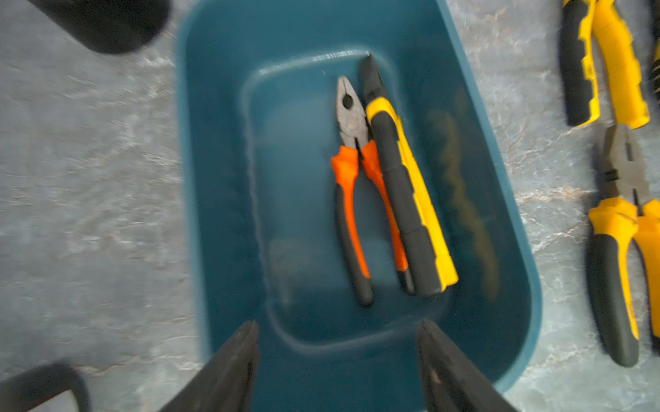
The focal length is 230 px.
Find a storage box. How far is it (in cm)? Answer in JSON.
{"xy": [213, 178], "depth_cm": 14.4}
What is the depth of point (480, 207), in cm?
13.6
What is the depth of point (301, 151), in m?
0.19
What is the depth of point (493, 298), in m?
0.14
